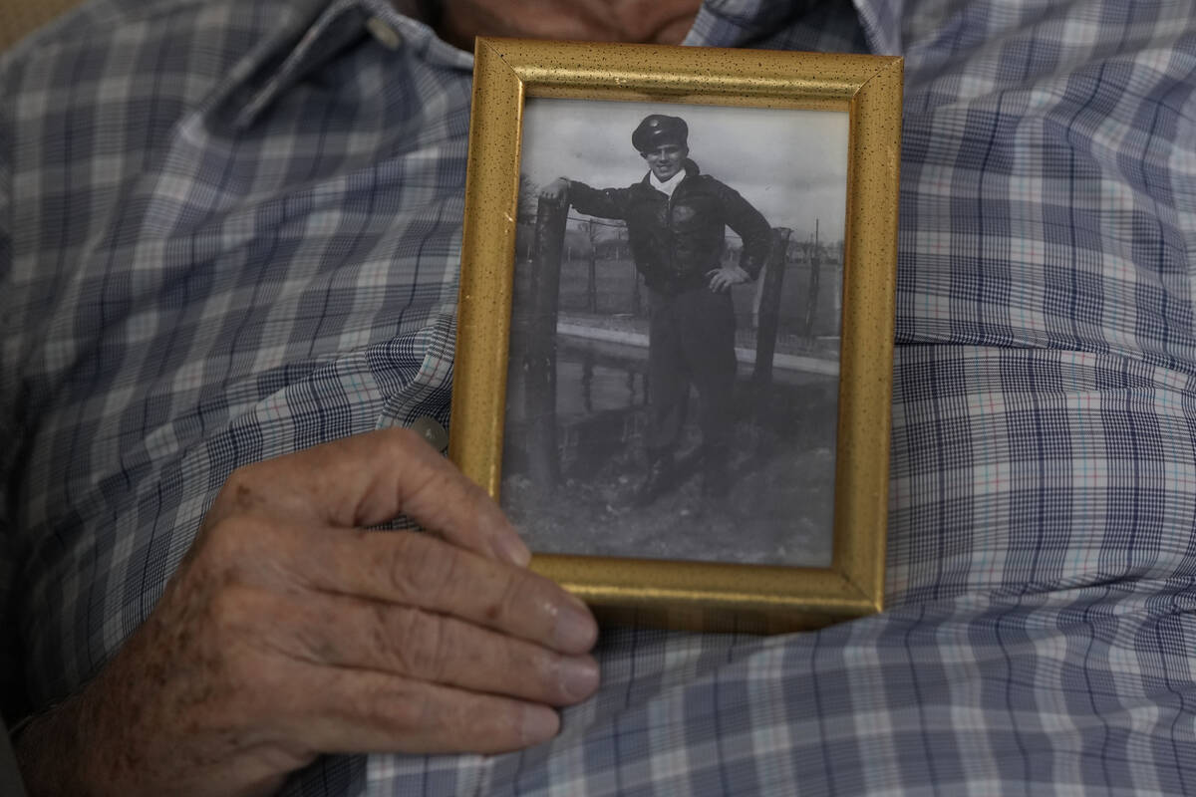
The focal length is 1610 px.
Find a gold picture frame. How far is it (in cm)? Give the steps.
Location: (860, 316)
Edge pixels: (635, 48), (769, 631)
Apparent size = sqrt((769 - 635)^2 + (631 - 48)^2) = 598 px
Actual size: about 19.3 cm
Depth = focal length * actual size / apparent size = 1610 * 19.3 / 598 = 52.0 cm
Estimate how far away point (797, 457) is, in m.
0.512
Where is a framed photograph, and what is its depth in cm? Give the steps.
Location: (683, 325)
Edge pixels: (654, 48), (717, 627)
Apparent size = sqrt((717 - 654)^2 + (627 - 48)^2) = 582 px
Actual size: about 18.8 cm
Depth = focal length * actual size / apparent size = 1610 * 18.8 / 582 = 52.0 cm
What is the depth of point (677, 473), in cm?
51.1
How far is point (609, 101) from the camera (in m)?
0.540
